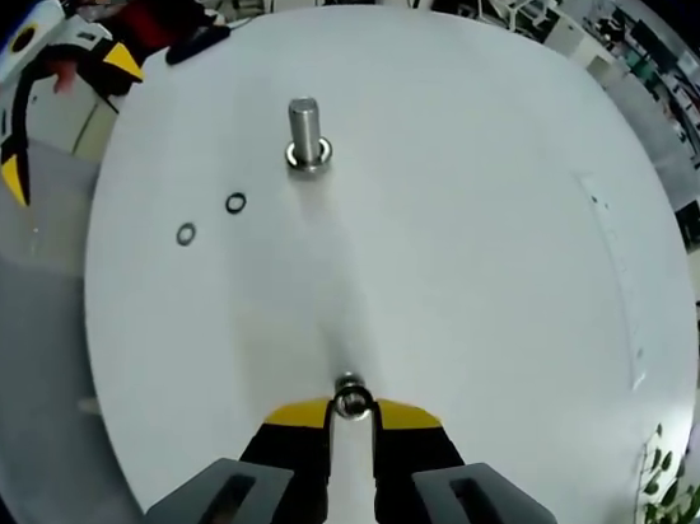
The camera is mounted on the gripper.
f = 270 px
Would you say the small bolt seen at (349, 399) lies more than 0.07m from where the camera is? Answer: yes
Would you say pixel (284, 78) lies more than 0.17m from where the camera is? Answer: yes
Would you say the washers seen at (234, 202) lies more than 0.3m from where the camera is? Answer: no
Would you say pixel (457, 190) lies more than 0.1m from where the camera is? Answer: yes
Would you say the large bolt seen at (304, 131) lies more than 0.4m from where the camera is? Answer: no
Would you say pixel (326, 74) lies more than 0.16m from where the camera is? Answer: yes
